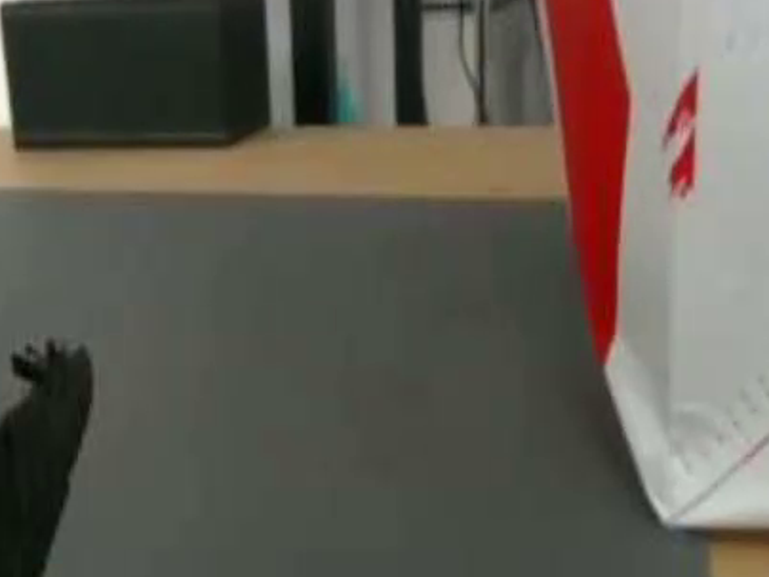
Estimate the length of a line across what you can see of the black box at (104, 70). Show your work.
Real span ≈ 22.3 cm
Opposite edges: (8, 74), (267, 65)
Span in pixels = √((267 - 8)² + (74 - 65)²) = 259 px
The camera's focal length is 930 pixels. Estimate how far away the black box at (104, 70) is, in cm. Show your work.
Depth = focal length × real span / span in pixels = 930 × 22.3 / 259 = 80.1 cm
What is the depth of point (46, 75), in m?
0.795
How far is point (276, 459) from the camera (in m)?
0.311
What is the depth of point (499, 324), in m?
0.405
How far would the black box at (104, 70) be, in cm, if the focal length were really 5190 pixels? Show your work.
Depth = focal length × real span / span in pixels = 5190 × 22.3 / 259 = 446.9 cm
